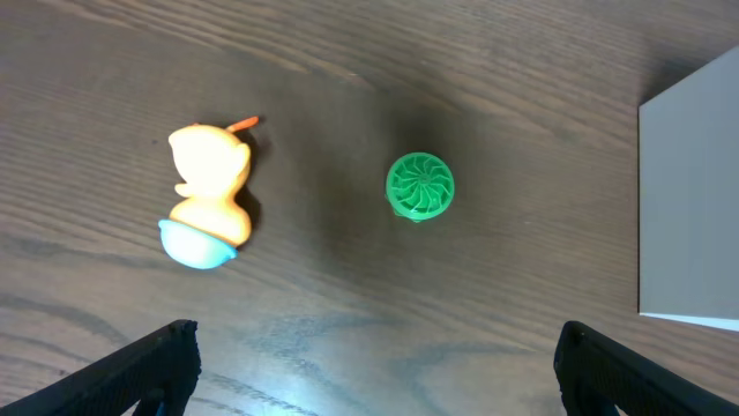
distance, fingertips to the yellow duck toy at (x=206, y=229) (cm) = 18.9
TCP to the green round toy at (x=419, y=188) along tool axis (cm) = 18.7
fingertip-to-green round toy at (x=419, y=188) lateral offset (cm; count right as positive) = 3.6
